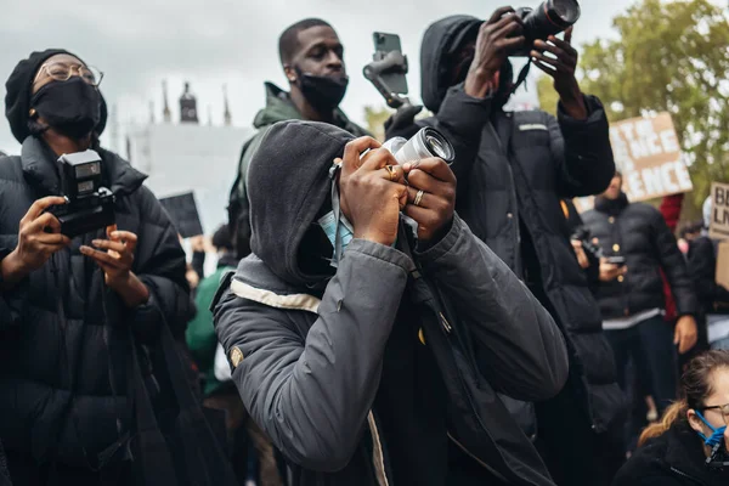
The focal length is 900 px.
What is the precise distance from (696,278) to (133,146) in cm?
2777

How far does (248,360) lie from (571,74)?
6.00ft

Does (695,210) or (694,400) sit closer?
(694,400)

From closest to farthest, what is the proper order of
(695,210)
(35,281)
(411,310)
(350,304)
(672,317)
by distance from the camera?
(350,304) < (411,310) < (35,281) < (672,317) < (695,210)

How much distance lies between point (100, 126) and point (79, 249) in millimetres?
592

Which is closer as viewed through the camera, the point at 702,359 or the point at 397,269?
the point at 397,269

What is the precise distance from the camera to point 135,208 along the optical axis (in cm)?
343

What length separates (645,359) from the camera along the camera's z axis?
257 inches

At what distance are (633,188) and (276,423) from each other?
7.67 meters

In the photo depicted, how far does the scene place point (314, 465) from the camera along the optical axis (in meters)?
1.85

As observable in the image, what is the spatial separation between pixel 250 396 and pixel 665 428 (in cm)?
193

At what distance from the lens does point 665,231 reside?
6.71 m

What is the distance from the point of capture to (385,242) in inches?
73.4

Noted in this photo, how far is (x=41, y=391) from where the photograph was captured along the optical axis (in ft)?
9.46

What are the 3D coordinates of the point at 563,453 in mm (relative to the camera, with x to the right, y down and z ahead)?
(679, 721, 3084)

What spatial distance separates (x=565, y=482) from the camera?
3086mm

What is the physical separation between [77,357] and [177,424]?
42 centimetres

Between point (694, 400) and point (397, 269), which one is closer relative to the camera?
point (397, 269)

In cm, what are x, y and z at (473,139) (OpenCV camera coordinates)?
(37, -35, 307)

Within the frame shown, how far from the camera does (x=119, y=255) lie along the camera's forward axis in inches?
120

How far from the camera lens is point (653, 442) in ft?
10.6

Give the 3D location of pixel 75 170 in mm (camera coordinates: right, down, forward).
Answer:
(-941, -236, 2943)

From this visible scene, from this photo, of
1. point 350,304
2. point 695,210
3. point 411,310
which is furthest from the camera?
point 695,210
